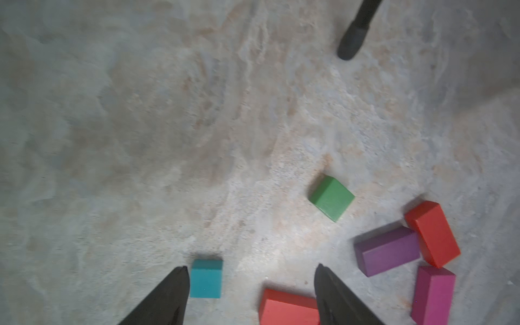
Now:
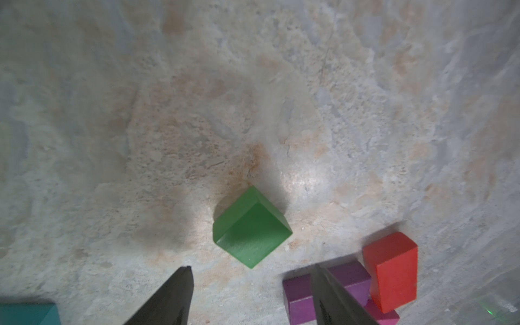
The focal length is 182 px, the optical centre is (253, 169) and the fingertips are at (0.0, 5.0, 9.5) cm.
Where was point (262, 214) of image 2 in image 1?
[337, 184]
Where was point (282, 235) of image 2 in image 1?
[349, 199]
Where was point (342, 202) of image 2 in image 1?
[380, 182]
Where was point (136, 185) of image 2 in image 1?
[272, 181]
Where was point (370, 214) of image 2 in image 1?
[400, 189]
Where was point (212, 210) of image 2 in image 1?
[306, 192]
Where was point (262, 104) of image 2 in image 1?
[327, 135]
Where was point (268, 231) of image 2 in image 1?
[341, 198]
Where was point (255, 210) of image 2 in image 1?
[333, 182]
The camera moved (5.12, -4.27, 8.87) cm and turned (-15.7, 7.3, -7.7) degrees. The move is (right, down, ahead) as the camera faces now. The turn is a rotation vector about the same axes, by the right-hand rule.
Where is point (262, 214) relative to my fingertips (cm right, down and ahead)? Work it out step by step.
Same point in image 1: (337, 184)
Lens distortion: small
Corrected for the turn = (337, 184) rotated by (15.7, -7.3, 7.7) degrees = (311, 144)
Shift in y = 144 − 214 = -70 px
Pixels from centre = 144 − 169 = -25 px
Depth = (focal length × move down − pixels from centre × move ahead) / shift = (182 × (-4.27) − (-25) × 8.87) / (-70) = (-777.14 − (-221.75)) / (-70) = -555.39 / (-70) = 7.9 cm
Right of the camera ≈ 0.4 cm
Down from the camera ≈ 1.8 cm
From the fingertips = (right, down, depth) − fingertips = (0.4, 1.8, 7.9) − (0.0, 5.0, 9.5) = (0.4, -3.2, -1.6) cm
Between the fingers? no
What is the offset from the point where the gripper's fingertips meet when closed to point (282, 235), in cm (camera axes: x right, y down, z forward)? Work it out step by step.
Same point in image 1: (349, 199)
Lens distortion: small
Corrected for the turn = (349, 199) rotated by (15.7, -7.3, 7.7) degrees = (319, 159)
Shift in y = 159 − 235 = -76 px
Pixels from centre = 159 − 169 = -10 px
Depth = (focal length × move down − pixels from centre × move ahead) / shift = (182 × (-4.27) − (-10) × 8.87) / (-76) = (-777.14 − (-88.7)) / (-76) = -688.44 / (-76) = 9.1 cm
Right of the camera ≈ 1.5 cm
Down from the camera ≈ 3.0 cm
From the fingertips = (right, down, depth) − fingertips = (1.5, 3.0, 9.1) − (0.0, 5.0, 9.5) = (1.5, -2.0, -0.4) cm
Between the fingers? no
